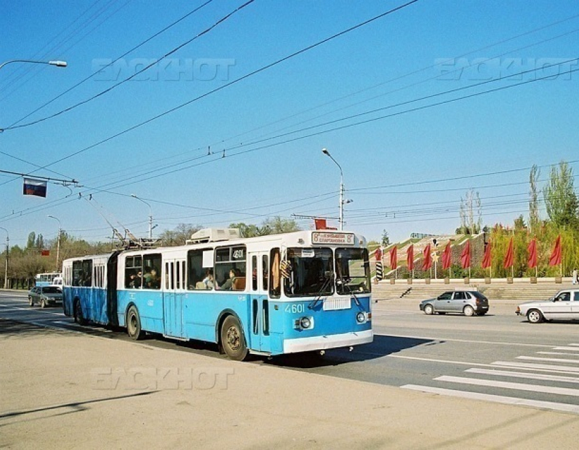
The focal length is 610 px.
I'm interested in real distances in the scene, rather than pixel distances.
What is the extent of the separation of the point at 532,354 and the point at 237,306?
737 centimetres

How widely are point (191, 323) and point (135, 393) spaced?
6.21m

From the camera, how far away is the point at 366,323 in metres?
14.0

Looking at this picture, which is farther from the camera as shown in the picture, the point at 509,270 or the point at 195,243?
the point at 509,270

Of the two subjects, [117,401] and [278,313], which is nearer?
[117,401]

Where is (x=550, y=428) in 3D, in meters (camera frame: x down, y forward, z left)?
(2.48, 7.44, -3.17)

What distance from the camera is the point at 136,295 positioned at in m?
19.8

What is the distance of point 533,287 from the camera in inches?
1938

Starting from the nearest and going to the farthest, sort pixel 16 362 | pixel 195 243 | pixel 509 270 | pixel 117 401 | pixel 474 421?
pixel 474 421 < pixel 117 401 < pixel 16 362 < pixel 195 243 < pixel 509 270

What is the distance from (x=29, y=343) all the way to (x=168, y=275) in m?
4.55

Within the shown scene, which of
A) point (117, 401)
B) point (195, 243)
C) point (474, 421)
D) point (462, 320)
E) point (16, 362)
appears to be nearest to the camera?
point (474, 421)

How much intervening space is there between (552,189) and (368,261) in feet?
208

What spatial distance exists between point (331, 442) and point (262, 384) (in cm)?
389

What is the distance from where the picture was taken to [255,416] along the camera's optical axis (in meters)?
8.28

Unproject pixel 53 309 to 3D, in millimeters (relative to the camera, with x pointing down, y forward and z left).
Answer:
(5648, 40688, 15720)

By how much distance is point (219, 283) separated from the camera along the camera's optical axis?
15.0m

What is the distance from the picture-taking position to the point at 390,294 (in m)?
56.8

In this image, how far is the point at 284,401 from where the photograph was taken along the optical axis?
928 cm

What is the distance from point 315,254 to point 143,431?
21.0 feet

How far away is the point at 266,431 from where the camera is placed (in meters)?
7.52

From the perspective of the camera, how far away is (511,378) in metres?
11.6

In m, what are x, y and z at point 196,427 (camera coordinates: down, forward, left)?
(2.57, 7.77, 1.18)

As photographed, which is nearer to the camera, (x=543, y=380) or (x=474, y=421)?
(x=474, y=421)
